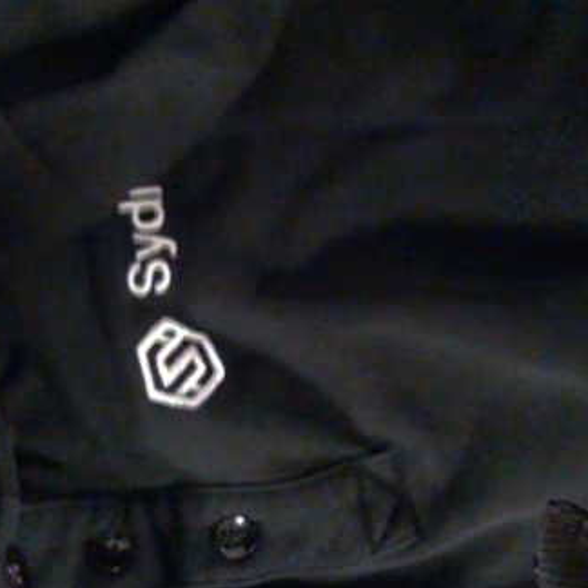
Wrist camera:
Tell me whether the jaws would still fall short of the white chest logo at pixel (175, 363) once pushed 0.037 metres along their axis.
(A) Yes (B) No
(A)
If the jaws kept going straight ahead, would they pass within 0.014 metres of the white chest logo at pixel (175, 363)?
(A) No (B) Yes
(A)
